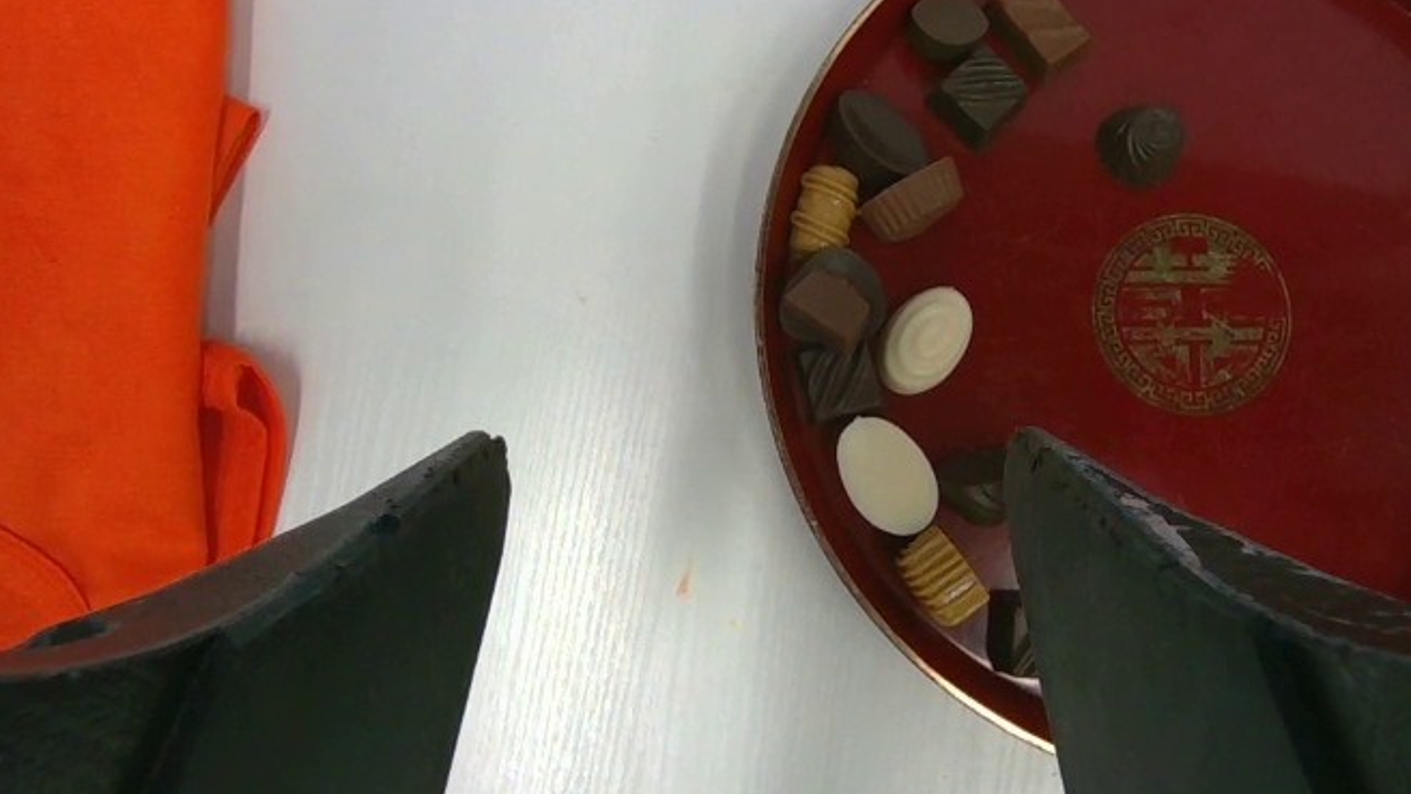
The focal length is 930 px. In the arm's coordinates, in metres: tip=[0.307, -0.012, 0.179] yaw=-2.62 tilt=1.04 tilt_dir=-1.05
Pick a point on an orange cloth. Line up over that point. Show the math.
Orange cloth: at (63, 437)
Where the gripper would land: (758, 462)
Gap right in the image: about -0.221 m
Gap up in the image: about 0.009 m
Image right, in the arm's axes = (cos(yaw), sin(yaw)) = (cos(-2.62), sin(-2.62)) = (-0.867, -0.498)
Image up, in the arm's axes = (-sin(yaw), cos(yaw)) = (0.498, -0.867)
Move = gap right * image right + gap up * image up = -0.221 * (-0.867, -0.498) + 0.009 * (0.498, -0.867) = (0.196, 0.102) m
Target = tip + move = (0.307, -0.012) + (0.196, 0.102) = (0.503, 0.090) m
Length of the move = sqrt(0.196^2 + 0.102^2) = 0.221 m
Lined up to begin with (within 0.02 m)? 0.221 >= 0.02, so no
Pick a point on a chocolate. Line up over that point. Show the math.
Chocolate: at (975, 102)
Where the gripper would land: (758, 462)
Gap right in the image: about 0.075 m
Gap up in the image: about 0.120 m
Image right, in the arm's axes = (cos(yaw), sin(yaw)) = (cos(-2.62), sin(-2.62)) = (-0.867, -0.498)
Image up, in the arm's axes = (-sin(yaw), cos(yaw)) = (0.498, -0.867)
Move = gap right * image right + gap up * image up = 0.075 * (-0.867, -0.498) + 0.120 * (0.498, -0.867) = (-0.005, -0.141) m
Target = tip + move = (0.307, -0.012) + (-0.005, -0.141) = (0.302, -0.153) m
Length of the move = sqrt((-0.005)^2 + (-0.141)^2) = 0.141 m
Lined up to begin with (within 0.02 m)? 0.141 >= 0.02, so no
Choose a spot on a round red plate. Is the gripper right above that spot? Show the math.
Round red plate: at (1379, 403)
Where the gripper would land: (758, 462)
Gap right in the image: about 0.214 m
Gap up in the image: about 0.018 m
Image right, in the arm's axes = (cos(yaw), sin(yaw)) = (cos(-2.62), sin(-2.62)) = (-0.867, -0.498)
Image up, in the arm's axes = (-sin(yaw), cos(yaw)) = (0.498, -0.867)
Move = gap right * image right + gap up * image up = 0.214 * (-0.867, -0.498) + 0.018 * (0.498, -0.867) = (-0.177, -0.122) m
Target = tip + move = (0.307, -0.012) + (-0.177, -0.122) = (0.130, -0.134) m
Length of the move = sqrt((-0.177)^2 + (-0.122)^2) = 0.215 m
Lined up (within 0.02 m)? 0.215 >= 0.02, so no
